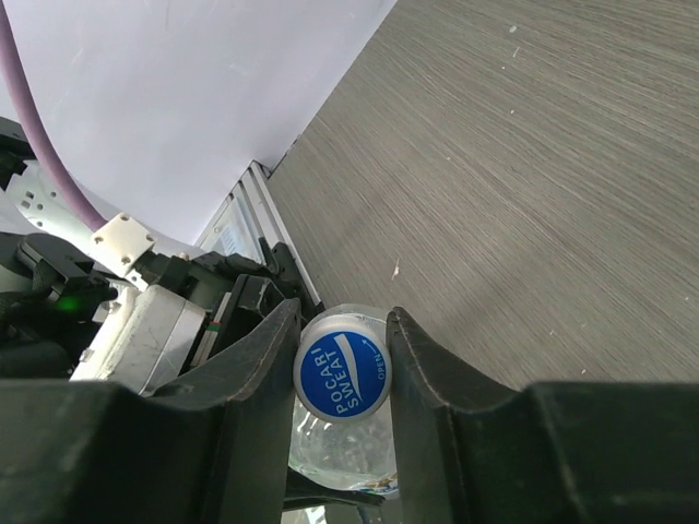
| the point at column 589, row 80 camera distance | 13.8 in |
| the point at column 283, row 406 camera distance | 4.4 in |
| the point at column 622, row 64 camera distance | 13.2 in |
